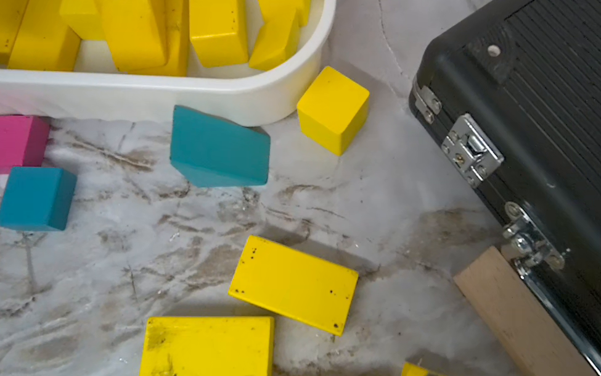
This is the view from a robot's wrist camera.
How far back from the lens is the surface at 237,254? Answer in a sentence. From the viewpoint of this photo, the surface at 237,254 is 23.3 cm away.
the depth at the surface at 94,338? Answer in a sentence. The camera is separated from the surface at 94,338 by 22.8 cm.
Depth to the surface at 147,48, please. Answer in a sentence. By my estimate, the surface at 147,48 is 24.2 cm from the camera.
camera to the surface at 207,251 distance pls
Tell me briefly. The surface at 207,251 sits 23.5 cm from the camera.
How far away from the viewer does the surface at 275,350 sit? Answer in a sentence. Seen from the camera, the surface at 275,350 lies at a depth of 21.8 cm.
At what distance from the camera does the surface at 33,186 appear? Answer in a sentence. The distance between the lens and the surface at 33,186 is 23.8 cm.
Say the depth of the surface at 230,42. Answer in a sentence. The camera sees the surface at 230,42 at a depth of 24.1 cm.
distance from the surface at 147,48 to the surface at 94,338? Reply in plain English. Straight-line distance, the surface at 147,48 to the surface at 94,338: 14.7 cm.
